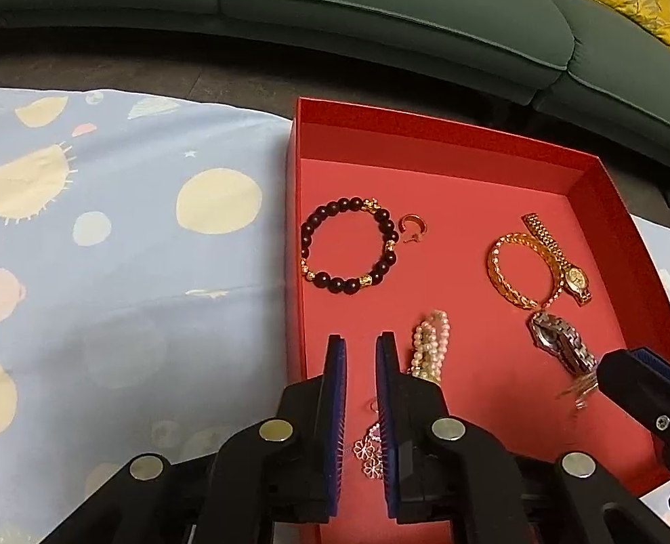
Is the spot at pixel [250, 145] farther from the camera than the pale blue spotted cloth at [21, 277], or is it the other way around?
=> The spot at pixel [250, 145]
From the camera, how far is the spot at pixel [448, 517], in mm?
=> About 66 mm
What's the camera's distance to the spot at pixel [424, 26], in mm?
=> About 648 mm
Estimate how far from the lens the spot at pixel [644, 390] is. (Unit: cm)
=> About 11.3 cm
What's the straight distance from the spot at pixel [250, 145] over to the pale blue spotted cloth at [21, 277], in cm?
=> About 17.0 cm
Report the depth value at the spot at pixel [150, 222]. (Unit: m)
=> About 0.224 m
